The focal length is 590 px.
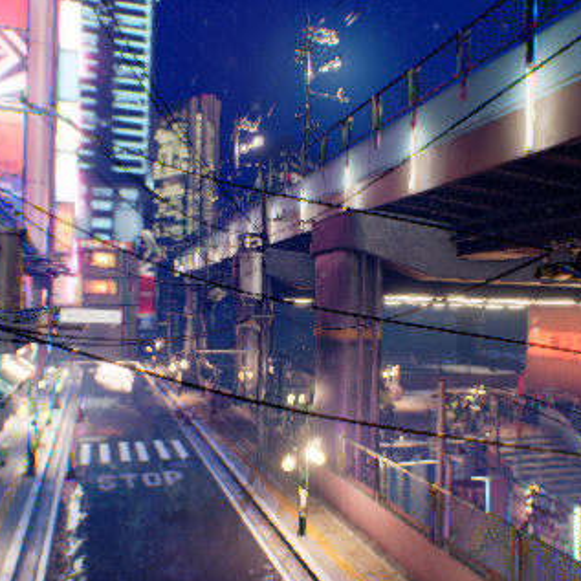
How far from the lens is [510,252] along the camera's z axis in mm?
19483

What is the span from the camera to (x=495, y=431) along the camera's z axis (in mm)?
25727

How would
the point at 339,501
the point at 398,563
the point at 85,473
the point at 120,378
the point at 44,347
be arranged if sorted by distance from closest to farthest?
1. the point at 398,563
2. the point at 339,501
3. the point at 85,473
4. the point at 44,347
5. the point at 120,378

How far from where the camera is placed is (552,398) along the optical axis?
3359 cm

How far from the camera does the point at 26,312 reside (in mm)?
20594

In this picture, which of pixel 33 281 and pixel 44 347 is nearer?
pixel 33 281

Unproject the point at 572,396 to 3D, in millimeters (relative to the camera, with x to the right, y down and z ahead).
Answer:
(15624, 5931, 32155)

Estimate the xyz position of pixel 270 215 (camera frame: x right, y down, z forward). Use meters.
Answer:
(-1.10, -4.10, 32.58)

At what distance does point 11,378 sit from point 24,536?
30.5 feet

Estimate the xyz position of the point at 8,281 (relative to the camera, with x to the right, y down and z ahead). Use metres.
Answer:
(-5.39, -0.15, 11.26)

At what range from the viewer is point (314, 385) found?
25.2m

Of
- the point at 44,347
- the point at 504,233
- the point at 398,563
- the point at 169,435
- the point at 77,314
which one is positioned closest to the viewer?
the point at 398,563

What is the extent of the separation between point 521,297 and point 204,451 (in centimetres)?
1450

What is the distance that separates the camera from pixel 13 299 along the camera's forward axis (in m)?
11.3

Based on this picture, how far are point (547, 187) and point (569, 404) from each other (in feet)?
58.1

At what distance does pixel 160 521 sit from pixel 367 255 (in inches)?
431

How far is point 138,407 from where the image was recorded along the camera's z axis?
34.0 meters

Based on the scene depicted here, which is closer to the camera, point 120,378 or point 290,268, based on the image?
point 290,268

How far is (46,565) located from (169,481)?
22.3ft

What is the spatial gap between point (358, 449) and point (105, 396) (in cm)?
2265

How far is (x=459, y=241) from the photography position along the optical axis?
2084 cm

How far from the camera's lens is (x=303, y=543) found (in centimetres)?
1426

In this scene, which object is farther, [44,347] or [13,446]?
[44,347]
